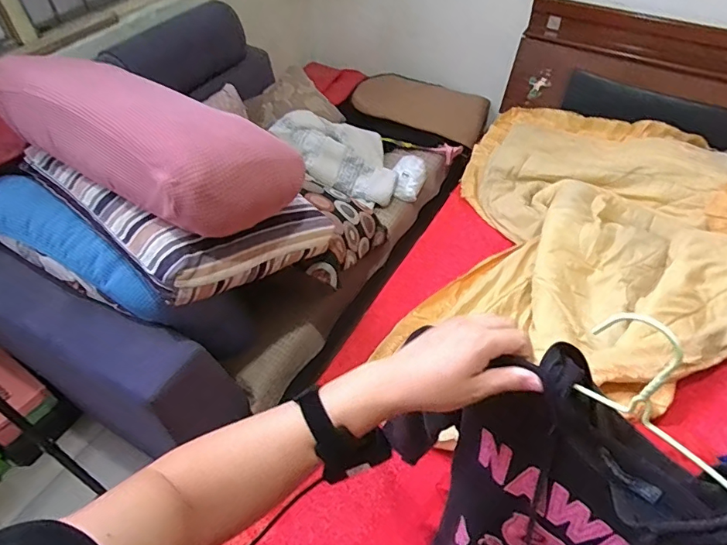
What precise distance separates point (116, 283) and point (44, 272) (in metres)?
0.233

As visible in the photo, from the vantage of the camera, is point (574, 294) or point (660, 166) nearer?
point (574, 294)

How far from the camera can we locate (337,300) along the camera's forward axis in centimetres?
164.6

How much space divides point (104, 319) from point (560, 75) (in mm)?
2031

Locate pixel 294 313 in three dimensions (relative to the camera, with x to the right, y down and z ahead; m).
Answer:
(-0.208, 0.123, 1.445)

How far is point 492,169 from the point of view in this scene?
188.5 centimetres

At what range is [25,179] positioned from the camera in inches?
46.80

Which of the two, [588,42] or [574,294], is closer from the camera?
[574,294]

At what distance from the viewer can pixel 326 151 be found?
1.901 metres

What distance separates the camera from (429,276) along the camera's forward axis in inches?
62.54

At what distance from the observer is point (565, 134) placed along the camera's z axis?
2.095m

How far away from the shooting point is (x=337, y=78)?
8.111ft

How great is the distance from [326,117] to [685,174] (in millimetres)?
1453

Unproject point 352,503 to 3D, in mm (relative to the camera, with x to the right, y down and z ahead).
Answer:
(-24, 517, 1070)

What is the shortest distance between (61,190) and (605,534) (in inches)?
48.82

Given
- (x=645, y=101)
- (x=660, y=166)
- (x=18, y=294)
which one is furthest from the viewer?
(x=645, y=101)

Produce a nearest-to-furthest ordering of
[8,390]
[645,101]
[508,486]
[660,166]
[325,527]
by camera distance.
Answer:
[508,486], [325,527], [8,390], [660,166], [645,101]

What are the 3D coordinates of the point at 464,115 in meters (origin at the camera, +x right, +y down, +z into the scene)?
(0.483, -0.751, 2.286)

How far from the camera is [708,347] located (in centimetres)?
126.5

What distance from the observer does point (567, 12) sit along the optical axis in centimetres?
204.5

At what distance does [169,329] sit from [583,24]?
6.746 ft

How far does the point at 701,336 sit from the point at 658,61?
1279mm

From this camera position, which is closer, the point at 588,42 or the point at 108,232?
the point at 108,232
